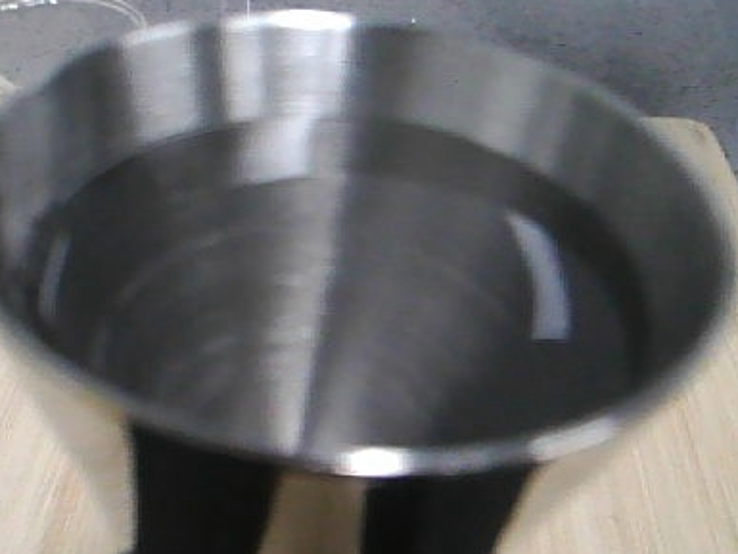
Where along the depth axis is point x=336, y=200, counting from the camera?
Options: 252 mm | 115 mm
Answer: 115 mm
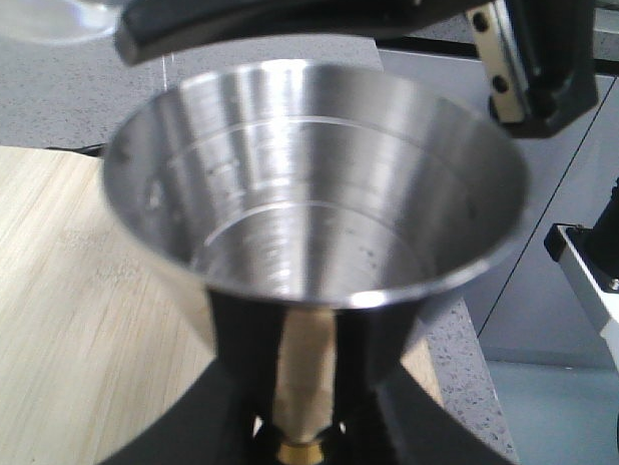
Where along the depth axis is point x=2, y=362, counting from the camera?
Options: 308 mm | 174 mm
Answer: 174 mm
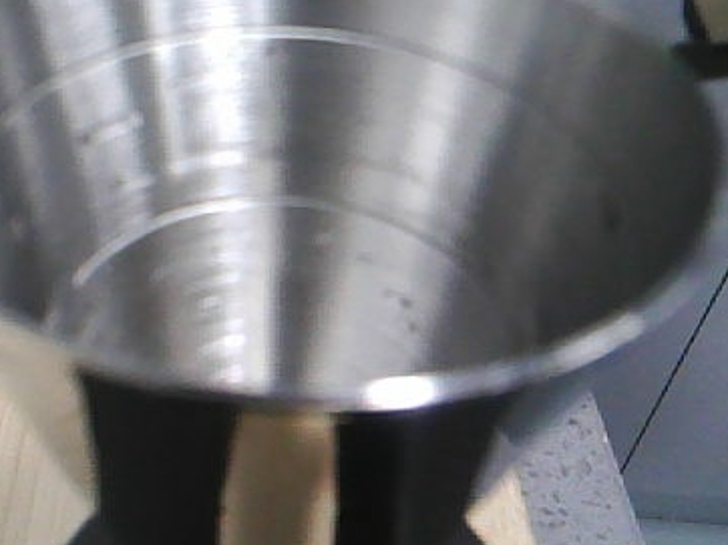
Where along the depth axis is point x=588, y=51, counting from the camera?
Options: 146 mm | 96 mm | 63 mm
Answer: 96 mm
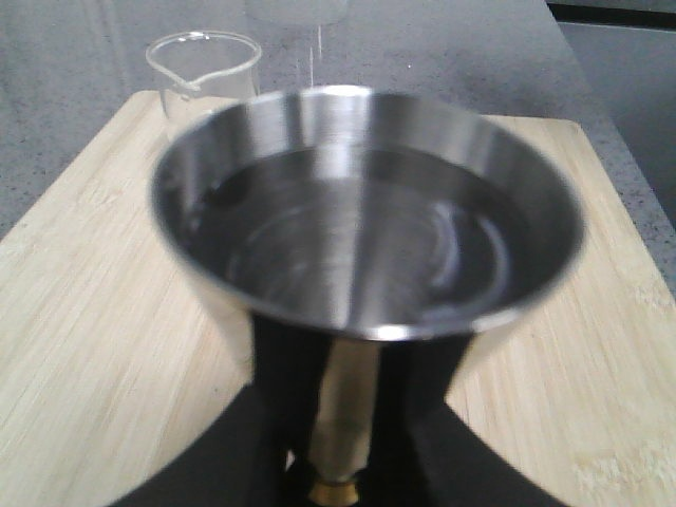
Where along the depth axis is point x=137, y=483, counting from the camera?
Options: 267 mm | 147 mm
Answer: 147 mm
